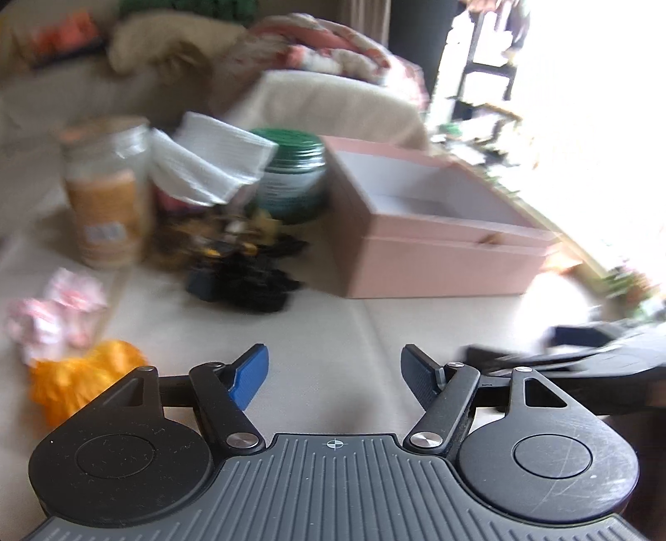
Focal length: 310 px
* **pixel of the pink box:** <437, 258>
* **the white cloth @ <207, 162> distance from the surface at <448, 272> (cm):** 19.3
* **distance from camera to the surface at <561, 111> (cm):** 172.8
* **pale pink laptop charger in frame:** no
